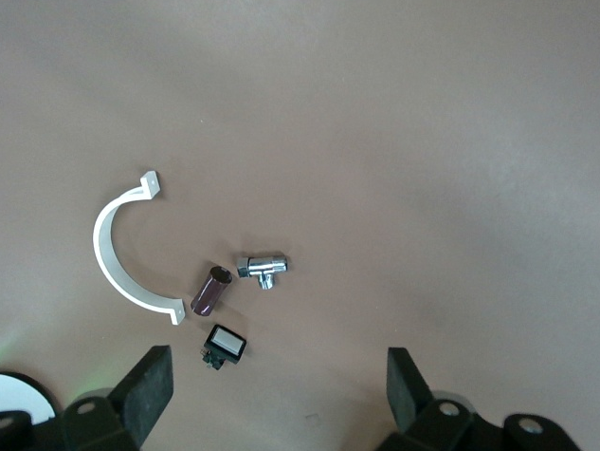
Question: Work out which of the surface at (508, 305) and the surface at (112, 425) is closer to the camera.
Answer: The surface at (112, 425).

Question: Point to a dark cylinder, then give the depth in cm.
Answer: (209, 290), 44.7 cm

Question: Is the curved white clip nearer than 20 cm to the camera or not?
Answer: No

Question: Relative to the surface at (208, 22), how far back does the chrome fitting located at (262, 268) sit?
Answer: Roughly 7.7 cm.

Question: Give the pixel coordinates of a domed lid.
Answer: I don't see a domed lid.

Question: Guess how far the surface at (136, 378) is from the lens.
Answer: 12.4 cm, roughly.

Question: Can you tell how far the small black switch is from the camera?
Answer: 47.6 cm from the camera.

